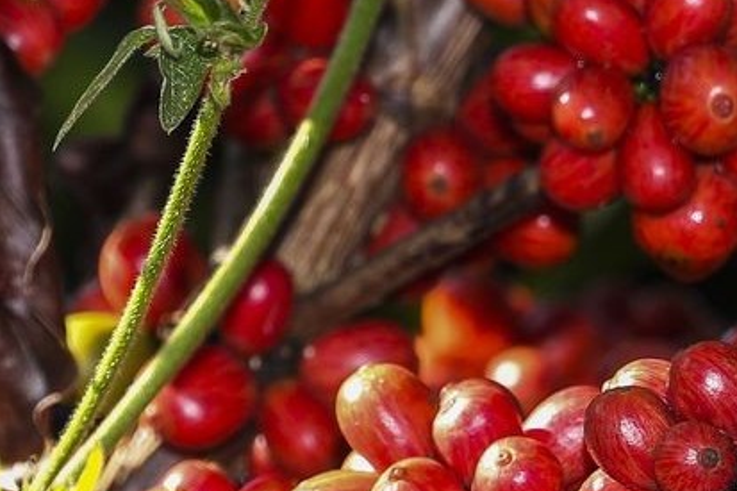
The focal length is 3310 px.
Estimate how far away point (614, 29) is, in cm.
44.5
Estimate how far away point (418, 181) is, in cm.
48.2
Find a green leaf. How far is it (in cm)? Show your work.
Position in the image: (107, 75)
Edges: (50, 147), (149, 27)
Span in the image = sqrt((149 - 50)^2 + (147 - 27)^2) = 156 px
Physical span ≈ 1.7 cm
Depth = focal length * physical span / span in the image = 3310 * 1.7 / 156 = 36.1 cm
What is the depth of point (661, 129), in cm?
44.6
